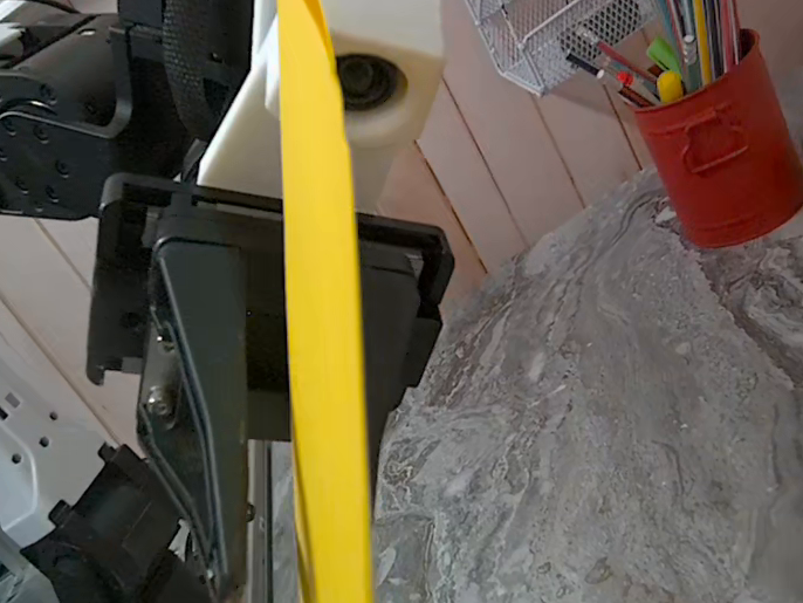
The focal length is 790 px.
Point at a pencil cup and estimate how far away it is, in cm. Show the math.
Location: (718, 138)
Opposite edges: (700, 90), (761, 235)
Size in the image = √((761 − 700)² + (235 − 90)²) = 157 px
Physical size ≈ 10.9 cm
Distance = focal length × physical size / size in the image = 790 × 10.9 / 157 = 54.8 cm
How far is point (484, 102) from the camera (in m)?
0.74
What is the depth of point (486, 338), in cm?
67.2
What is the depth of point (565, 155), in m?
0.77
